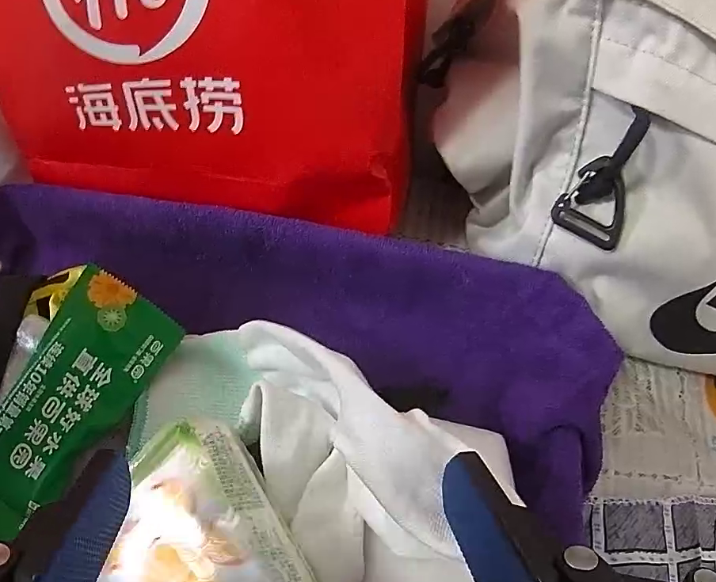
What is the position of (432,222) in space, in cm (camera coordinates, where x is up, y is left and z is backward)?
(3.9, -4.3, -27.8)

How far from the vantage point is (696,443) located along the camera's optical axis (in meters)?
0.201

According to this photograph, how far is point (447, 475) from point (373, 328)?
0.121 meters

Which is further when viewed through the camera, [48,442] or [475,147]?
[475,147]

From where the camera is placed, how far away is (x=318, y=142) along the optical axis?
20.3 cm

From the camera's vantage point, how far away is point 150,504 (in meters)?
0.132

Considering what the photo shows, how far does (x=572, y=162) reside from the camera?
0.195 m

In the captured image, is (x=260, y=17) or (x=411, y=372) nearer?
(x=260, y=17)

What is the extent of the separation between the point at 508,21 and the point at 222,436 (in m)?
0.201

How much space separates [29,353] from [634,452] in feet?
0.906

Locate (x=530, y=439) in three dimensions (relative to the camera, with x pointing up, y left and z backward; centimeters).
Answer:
(-5.6, -6.9, -17.7)

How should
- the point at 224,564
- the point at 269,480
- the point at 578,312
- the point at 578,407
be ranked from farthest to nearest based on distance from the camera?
the point at 578,312
the point at 578,407
the point at 269,480
the point at 224,564

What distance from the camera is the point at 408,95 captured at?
0.205 m

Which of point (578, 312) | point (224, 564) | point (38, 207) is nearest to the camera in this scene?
point (224, 564)

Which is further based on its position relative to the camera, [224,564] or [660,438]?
[660,438]

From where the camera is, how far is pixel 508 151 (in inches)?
8.33

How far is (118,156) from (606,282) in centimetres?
24.5

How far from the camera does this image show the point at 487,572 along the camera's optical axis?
0.081m

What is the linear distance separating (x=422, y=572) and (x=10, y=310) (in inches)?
8.34

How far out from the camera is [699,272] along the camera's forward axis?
7.13 inches

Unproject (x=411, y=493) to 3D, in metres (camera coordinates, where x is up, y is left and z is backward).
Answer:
(-0.049, -0.014, -0.112)

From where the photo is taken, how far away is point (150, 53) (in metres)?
0.178

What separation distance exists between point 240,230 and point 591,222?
16.1cm
